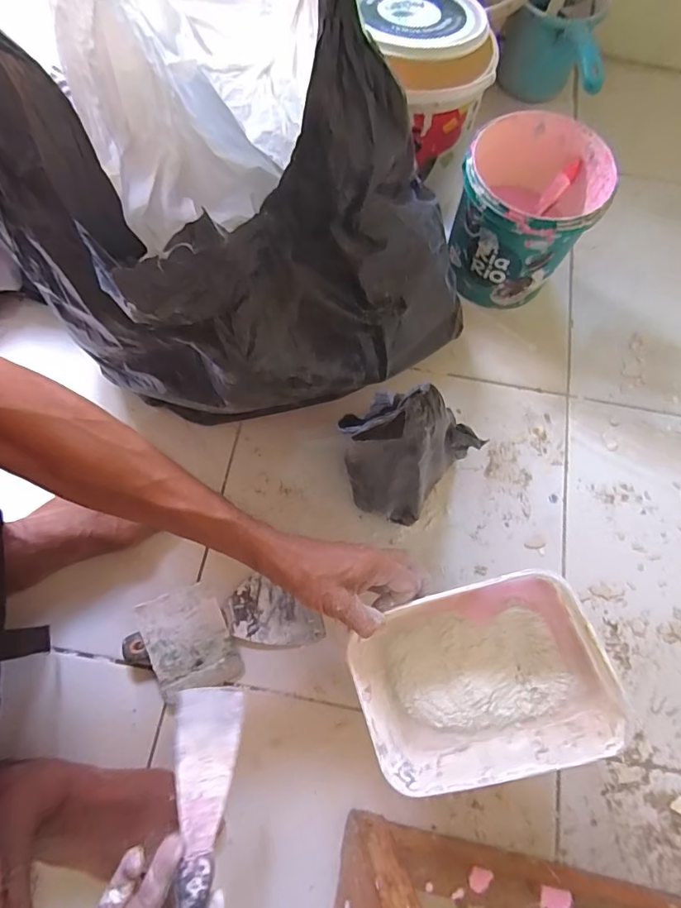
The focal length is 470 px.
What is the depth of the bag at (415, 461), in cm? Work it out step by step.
Endpoints: (450, 409), (355, 505)
Real span ≈ 13.0 cm
Apparent span = √((450 - 355)² + (505 - 409)²) = 135 px
Depth = focal length × real span / apparent span = 470 × 13.0 / 135 = 45.3 cm
